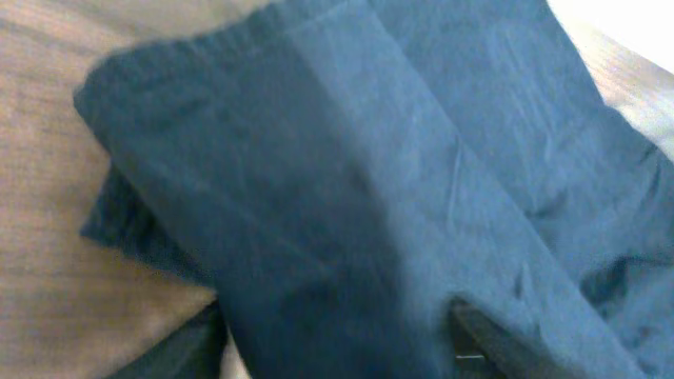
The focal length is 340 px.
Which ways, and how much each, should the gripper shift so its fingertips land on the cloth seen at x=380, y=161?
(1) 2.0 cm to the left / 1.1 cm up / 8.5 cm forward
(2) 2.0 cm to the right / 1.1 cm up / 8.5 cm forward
(2) 2.0 cm to the right / 1.1 cm up / 8.5 cm forward
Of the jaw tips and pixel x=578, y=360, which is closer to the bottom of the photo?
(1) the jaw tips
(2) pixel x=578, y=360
(2) pixel x=578, y=360
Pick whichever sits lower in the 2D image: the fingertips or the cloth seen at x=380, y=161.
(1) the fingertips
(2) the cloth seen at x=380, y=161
(1) the fingertips
